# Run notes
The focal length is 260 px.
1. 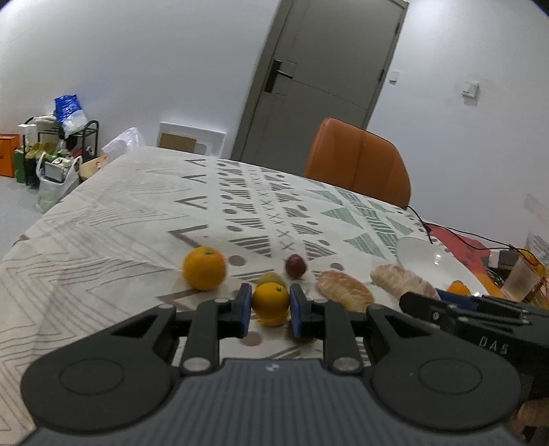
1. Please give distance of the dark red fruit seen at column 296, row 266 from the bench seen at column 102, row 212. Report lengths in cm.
22.1
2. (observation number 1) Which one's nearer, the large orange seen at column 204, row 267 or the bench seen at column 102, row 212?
large orange
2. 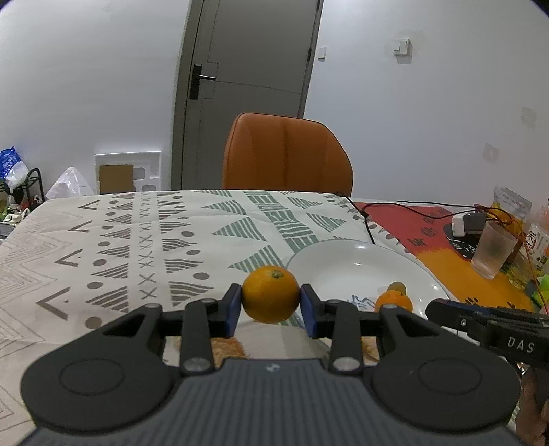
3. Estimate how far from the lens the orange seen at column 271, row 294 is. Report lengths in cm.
13.0
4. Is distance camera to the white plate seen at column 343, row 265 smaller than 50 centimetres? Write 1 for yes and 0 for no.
1
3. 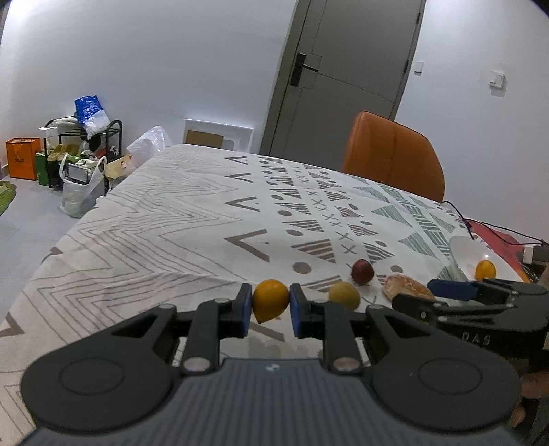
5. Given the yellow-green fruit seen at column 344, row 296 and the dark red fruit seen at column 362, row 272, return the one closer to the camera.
yellow-green fruit
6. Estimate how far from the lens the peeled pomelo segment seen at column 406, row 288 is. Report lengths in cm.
22.4
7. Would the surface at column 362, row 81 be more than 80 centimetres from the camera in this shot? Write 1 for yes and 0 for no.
1
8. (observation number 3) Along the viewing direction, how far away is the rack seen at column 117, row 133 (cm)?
142.8
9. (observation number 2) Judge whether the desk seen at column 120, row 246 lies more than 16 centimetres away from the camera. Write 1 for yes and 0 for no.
1
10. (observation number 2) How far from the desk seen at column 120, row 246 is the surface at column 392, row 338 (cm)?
33.1
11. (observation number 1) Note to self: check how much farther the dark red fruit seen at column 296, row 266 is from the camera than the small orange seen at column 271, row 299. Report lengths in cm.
12.6
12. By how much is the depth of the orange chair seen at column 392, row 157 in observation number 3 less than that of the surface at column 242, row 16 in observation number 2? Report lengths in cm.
39.5
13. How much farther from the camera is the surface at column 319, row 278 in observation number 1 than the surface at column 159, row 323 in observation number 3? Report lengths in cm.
18.2
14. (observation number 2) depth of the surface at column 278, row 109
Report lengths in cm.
160.8
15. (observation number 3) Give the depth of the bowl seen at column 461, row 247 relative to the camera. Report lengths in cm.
30.9
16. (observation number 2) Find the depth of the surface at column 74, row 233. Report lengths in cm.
29.9
